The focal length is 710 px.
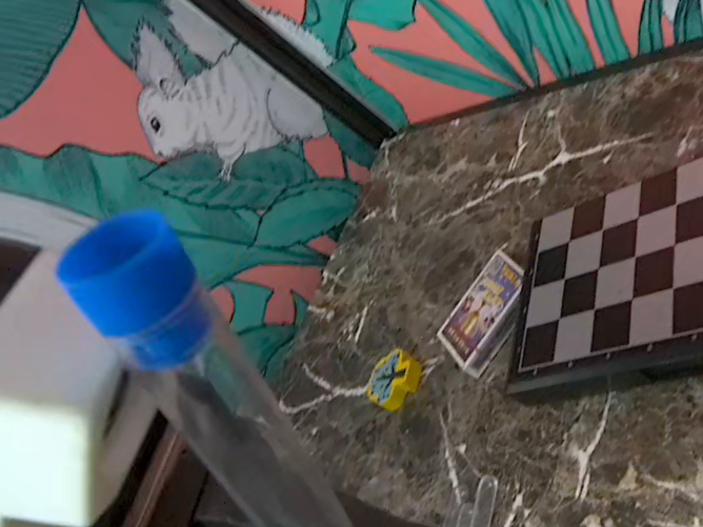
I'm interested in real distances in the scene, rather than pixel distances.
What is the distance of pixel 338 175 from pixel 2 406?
87.2 cm

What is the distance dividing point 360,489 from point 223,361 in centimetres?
54.8

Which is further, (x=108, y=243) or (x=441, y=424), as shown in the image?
(x=441, y=424)

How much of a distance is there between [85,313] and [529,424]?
0.445 meters

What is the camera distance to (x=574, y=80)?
671 millimetres

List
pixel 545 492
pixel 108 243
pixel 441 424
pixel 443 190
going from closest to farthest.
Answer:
pixel 108 243 < pixel 545 492 < pixel 441 424 < pixel 443 190

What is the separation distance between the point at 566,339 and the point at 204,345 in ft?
1.317

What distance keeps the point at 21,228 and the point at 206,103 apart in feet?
0.736

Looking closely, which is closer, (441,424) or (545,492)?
(545,492)

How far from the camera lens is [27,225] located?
800 mm

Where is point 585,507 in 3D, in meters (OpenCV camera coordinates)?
(0.152, 0.147, 0.443)

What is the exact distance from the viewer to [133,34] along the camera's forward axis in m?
0.857

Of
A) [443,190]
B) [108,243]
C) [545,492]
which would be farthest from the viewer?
[443,190]

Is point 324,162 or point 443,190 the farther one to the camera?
point 324,162

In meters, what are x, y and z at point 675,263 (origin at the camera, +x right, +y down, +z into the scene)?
(0.213, 0.001, 0.431)

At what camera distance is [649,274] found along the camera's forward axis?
1.459 feet

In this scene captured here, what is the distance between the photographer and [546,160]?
646mm

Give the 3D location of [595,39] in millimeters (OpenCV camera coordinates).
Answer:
(241, -207, 655)

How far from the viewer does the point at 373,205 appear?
87.7cm

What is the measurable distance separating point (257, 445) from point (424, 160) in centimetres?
71.9

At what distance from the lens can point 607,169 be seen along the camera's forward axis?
0.572 m

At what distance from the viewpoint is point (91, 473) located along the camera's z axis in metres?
0.123

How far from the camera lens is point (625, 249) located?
47.4cm
